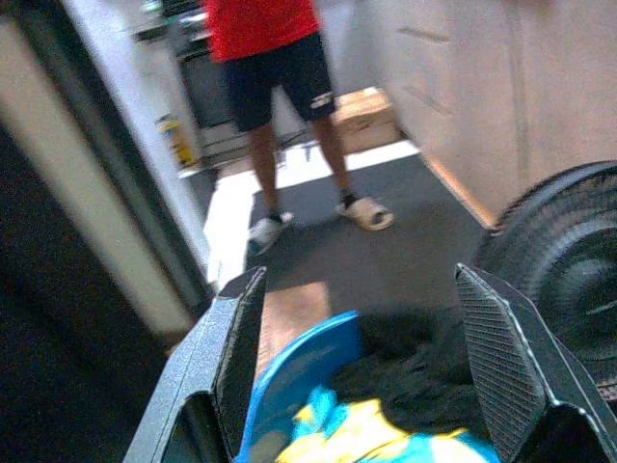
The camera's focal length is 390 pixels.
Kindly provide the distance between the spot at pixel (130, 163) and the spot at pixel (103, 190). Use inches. 4.5
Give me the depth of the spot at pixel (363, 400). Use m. 0.503
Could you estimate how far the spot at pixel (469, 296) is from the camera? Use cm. 10.4
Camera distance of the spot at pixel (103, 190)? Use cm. 96.4
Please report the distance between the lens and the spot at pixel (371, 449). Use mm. 448
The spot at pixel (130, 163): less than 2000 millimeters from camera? Yes.
